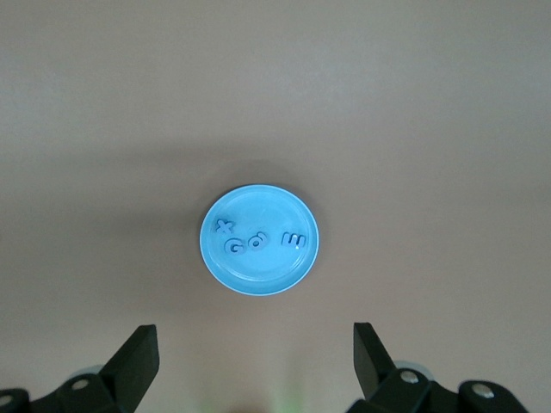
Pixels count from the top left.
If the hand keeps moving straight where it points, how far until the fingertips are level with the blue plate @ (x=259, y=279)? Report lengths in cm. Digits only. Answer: 41
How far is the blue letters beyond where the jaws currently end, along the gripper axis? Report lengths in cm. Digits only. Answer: 41
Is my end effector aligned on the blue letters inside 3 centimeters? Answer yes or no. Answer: No
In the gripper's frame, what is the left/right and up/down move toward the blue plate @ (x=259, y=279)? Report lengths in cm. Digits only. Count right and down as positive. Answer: [-2, 11]
